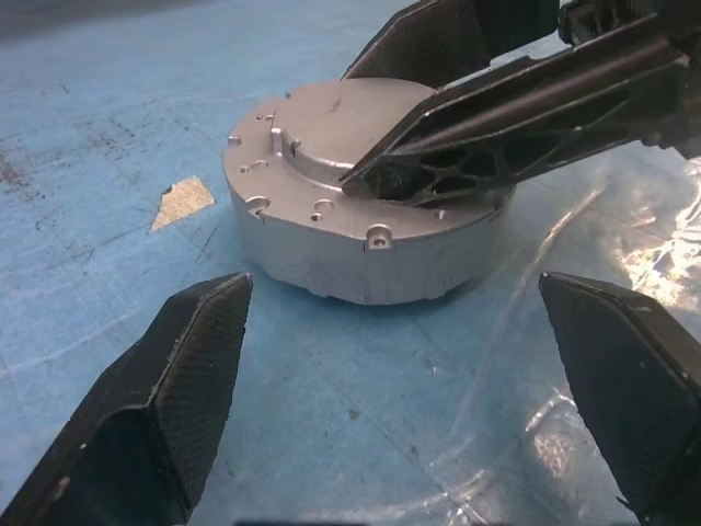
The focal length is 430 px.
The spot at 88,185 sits 18.5 centimeters from the camera.
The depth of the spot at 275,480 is 10.1 centimeters.
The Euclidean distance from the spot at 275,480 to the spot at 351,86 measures 11.7 centimeters.
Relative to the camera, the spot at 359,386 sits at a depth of 11.8 centimeters.
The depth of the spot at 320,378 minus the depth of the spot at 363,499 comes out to 2.1 centimeters.
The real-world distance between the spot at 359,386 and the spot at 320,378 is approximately 1.1 centimeters.
